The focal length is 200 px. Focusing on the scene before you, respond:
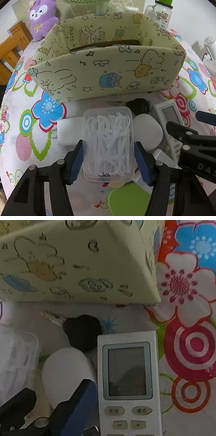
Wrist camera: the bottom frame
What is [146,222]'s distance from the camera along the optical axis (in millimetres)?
97

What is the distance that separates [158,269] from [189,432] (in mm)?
141

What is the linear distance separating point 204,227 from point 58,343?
188 mm

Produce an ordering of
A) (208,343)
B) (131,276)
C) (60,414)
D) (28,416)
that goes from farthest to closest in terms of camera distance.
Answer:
(28,416) > (208,343) > (131,276) > (60,414)

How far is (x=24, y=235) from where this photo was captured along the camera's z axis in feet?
0.293

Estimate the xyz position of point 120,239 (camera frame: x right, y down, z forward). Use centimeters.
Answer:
(0.4, -4.0, 8.2)

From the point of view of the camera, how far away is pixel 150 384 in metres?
0.125

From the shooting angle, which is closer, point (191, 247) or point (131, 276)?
point (131, 276)

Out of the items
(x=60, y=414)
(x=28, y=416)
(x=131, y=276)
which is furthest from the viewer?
(x=28, y=416)

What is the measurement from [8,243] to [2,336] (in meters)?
0.080

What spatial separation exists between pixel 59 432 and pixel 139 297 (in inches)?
3.89

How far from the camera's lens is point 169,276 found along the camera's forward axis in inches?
6.40

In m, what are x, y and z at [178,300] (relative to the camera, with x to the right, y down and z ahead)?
(0.058, -0.023, 0.154)

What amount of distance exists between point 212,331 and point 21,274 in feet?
0.499

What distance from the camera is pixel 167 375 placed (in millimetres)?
141

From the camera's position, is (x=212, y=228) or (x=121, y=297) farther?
(x=212, y=228)

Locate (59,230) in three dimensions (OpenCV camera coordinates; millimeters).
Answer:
(-25, -45, 82)

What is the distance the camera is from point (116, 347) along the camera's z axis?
141mm

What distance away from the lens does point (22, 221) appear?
221 mm

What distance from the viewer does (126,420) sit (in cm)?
12.3

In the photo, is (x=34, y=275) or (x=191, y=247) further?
(x=191, y=247)

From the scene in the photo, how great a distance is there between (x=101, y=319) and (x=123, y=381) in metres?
0.060

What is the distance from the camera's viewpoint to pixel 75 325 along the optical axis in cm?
17.2
